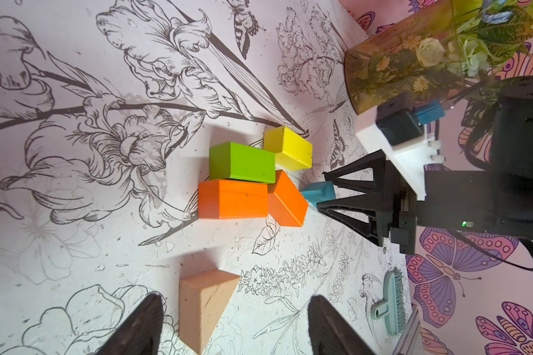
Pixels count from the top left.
what move, relative to the hand itself, reaches the green block at (242, 161)
Round it. Spell it out.
zero centimetres right, one centimetre up and thirteen centimetres forward
my fingertips and the skewed orange block at (287, 199): how far apart? Round it. Spell it out.
sixteen centimetres
Approach-axis distance from fingertips to the tan wedge at (204, 307), please. Round it. Spell it out.
five centimetres
How far must I translate sideways so my jaws align with the yellow block at (289, 147)? Round it. Spell it out.
six centimetres right
How much more must the gripper move forward for its fingers to be level with the yellow block at (289, 147)? Round it. Spell it out.
eighteen centimetres
Does the tan wedge at (204, 307) appear on the left or right relative to the tool tip?
left
